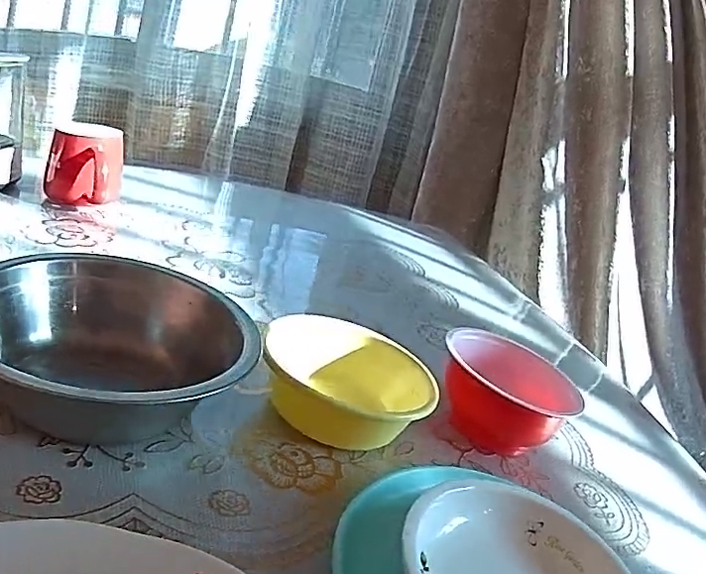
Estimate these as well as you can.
(1) Does the red cup at pixel [83, 164] lie beyond 20 inches of the camera?
Solution: yes
(2) Does pixel [180, 229] lie beyond 10 inches of the camera?
Solution: yes
(3) Does the steel bowl at pixel [98, 342] lie beyond 30 inches of the camera?
Solution: no
(4) Does pixel [364, 500] lie beyond 27 inches of the camera?
Solution: no
(5) Does pixel [594, 111] lie beyond 80 inches of the camera?
Solution: no
(6) Does pixel [61, 144] lie beyond 10 inches of the camera?
Solution: yes
